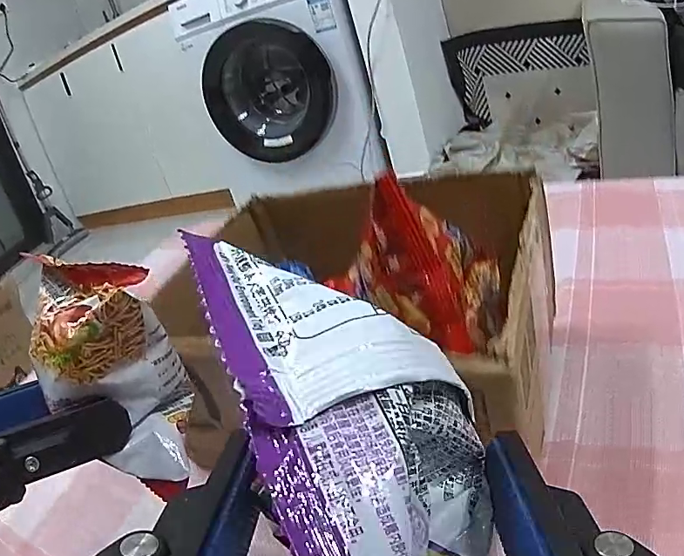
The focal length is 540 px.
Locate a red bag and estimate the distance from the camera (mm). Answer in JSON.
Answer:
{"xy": [418, 261], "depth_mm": 240}

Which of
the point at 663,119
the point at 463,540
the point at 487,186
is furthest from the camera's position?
the point at 663,119

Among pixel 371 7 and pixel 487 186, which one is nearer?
pixel 487 186

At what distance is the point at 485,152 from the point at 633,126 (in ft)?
3.046

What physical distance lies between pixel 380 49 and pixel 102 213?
215.3 centimetres

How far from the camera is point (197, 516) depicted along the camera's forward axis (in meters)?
0.084

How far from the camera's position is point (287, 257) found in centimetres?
43.1

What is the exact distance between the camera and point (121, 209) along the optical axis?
120.71 inches

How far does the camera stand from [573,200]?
53.2cm

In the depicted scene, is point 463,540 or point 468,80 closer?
point 463,540

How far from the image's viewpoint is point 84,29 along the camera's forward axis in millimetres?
3279

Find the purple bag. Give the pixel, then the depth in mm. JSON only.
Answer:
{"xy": [349, 409], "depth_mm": 104}

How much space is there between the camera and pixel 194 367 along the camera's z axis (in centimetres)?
26.4

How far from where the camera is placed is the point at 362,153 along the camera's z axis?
6.967 ft

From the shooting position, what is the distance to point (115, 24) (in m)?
2.323

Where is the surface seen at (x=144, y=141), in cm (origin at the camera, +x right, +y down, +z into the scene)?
(-106.9, -74.3, 268.6)

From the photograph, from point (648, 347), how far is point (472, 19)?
264.4cm

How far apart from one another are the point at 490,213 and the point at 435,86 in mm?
2077

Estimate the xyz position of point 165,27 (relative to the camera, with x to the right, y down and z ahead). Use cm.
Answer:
(-83.4, -118.1, 222.0)
